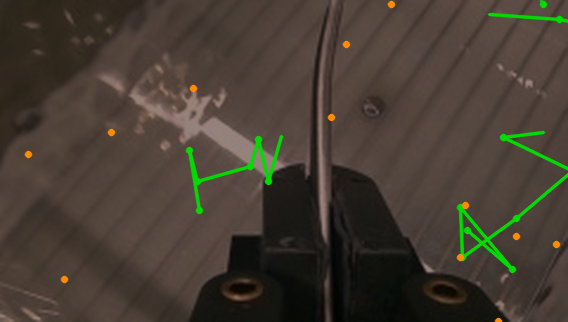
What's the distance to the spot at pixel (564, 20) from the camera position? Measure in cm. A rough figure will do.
I'd say 20 cm.

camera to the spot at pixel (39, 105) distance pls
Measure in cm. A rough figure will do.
I'd estimate 18 cm.

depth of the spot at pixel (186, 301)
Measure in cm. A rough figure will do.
It's roughly 16 cm from the lens.

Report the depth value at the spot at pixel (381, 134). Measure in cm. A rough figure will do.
Roughly 18 cm from the viewpoint.

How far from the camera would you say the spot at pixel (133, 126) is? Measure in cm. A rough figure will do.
Looks like 18 cm.

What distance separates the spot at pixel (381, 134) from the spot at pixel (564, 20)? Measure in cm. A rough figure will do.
The distance is about 9 cm.

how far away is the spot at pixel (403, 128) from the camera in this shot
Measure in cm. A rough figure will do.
I'd estimate 18 cm.

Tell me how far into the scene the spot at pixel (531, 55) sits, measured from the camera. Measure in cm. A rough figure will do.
About 19 cm from the camera.

